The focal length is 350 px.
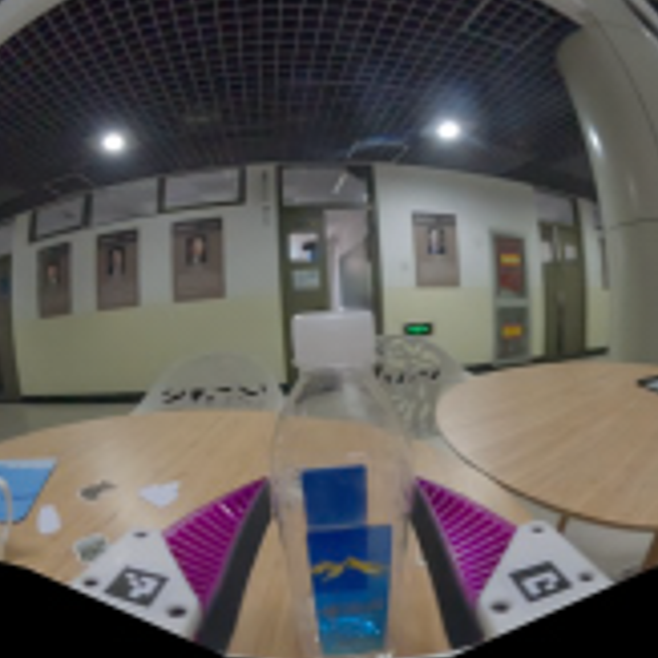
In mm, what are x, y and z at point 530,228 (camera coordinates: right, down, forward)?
(2696, -1404, 4067)

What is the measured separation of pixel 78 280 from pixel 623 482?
15.066 ft

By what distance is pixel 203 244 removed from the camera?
361.9 centimetres

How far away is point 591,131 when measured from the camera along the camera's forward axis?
4.257ft

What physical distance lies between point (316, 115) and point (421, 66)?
1.027 m

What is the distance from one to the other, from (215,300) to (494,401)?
3445mm

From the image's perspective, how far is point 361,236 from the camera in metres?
3.882

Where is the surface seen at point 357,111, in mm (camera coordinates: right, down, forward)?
(220, -1830, 2540)

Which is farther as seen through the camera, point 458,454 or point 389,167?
point 389,167

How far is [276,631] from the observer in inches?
6.41

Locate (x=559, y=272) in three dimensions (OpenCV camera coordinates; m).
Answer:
(3.227, -0.850, 4.175)

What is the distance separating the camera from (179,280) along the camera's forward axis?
11.811 ft

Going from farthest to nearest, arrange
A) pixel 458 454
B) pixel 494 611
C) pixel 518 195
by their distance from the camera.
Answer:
1. pixel 518 195
2. pixel 458 454
3. pixel 494 611

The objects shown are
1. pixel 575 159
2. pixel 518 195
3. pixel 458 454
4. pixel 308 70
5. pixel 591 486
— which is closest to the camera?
pixel 591 486

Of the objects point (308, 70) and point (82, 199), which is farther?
point (82, 199)

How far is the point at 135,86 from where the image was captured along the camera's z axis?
1.671 meters

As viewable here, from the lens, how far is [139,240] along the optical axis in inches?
137.20

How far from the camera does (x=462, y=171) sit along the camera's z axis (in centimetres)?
384.5

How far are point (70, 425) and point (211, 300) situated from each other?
3216mm

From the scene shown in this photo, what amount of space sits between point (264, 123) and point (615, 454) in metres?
3.169

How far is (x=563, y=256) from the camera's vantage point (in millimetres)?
4175

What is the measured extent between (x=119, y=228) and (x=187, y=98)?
2016 mm

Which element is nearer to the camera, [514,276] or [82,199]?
[82,199]
